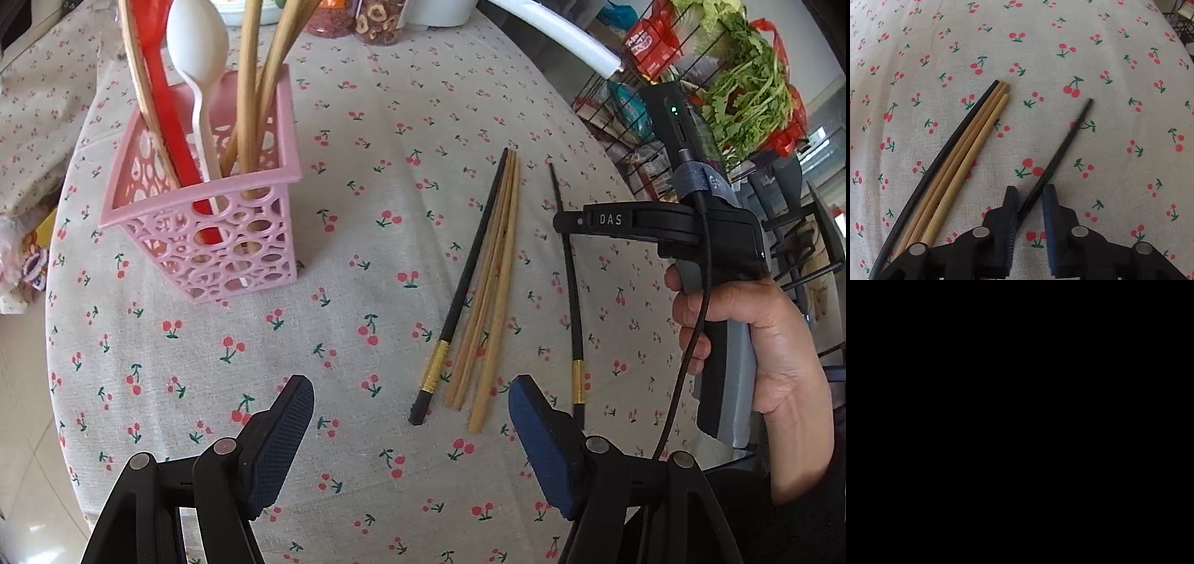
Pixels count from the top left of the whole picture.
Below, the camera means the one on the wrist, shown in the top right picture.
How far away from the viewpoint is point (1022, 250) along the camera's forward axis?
0.12 meters

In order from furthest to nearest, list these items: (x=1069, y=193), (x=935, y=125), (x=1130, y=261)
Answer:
(x=935, y=125) → (x=1069, y=193) → (x=1130, y=261)

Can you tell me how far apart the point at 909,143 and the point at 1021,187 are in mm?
92

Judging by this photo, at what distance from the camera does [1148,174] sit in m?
0.12

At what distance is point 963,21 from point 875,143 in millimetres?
138

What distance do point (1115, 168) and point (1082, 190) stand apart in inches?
1.06

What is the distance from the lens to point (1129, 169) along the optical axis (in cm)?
12.4

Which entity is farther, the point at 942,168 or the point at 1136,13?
the point at 1136,13

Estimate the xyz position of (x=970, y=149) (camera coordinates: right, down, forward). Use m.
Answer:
(-0.034, 0.006, 0.134)

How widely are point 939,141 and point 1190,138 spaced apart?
0.625 feet

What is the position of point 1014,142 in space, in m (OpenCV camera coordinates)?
(-0.005, 0.002, 0.137)

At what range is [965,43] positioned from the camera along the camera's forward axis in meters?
0.16

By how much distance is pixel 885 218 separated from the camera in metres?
0.13

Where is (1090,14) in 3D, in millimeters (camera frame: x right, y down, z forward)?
(63, -117, 162)

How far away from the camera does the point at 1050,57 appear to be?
0.498 feet

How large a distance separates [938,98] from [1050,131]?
8.9 cm

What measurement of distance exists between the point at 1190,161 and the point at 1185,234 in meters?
0.06

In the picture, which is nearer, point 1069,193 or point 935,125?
point 1069,193

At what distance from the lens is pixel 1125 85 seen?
0.460ft

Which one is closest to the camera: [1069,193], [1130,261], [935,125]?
[1130,261]

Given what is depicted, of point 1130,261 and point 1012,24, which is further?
point 1012,24

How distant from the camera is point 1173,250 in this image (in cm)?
10.2

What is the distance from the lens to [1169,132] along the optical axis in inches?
4.96
